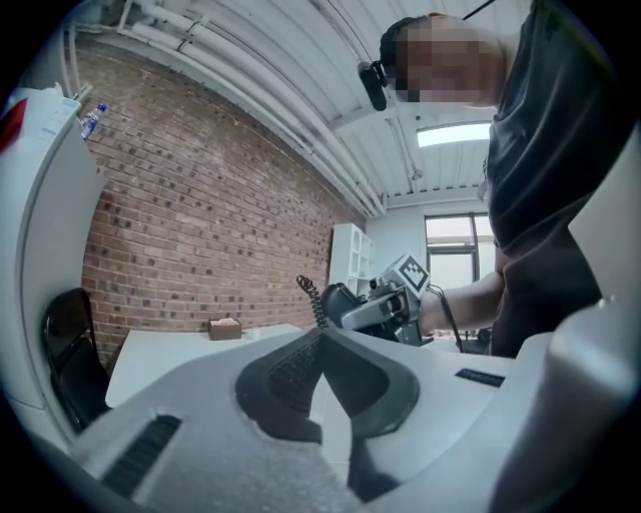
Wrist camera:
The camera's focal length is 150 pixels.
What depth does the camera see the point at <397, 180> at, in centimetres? 235.2
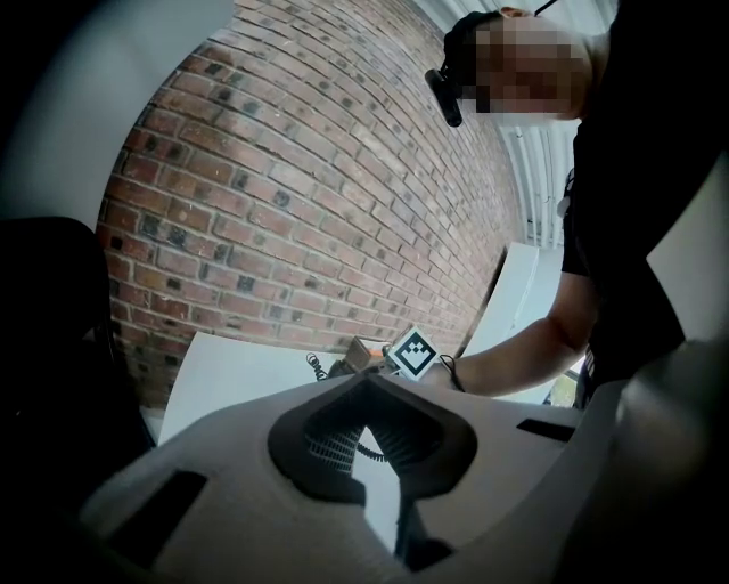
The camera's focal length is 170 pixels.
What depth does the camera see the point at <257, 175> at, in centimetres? 31.9
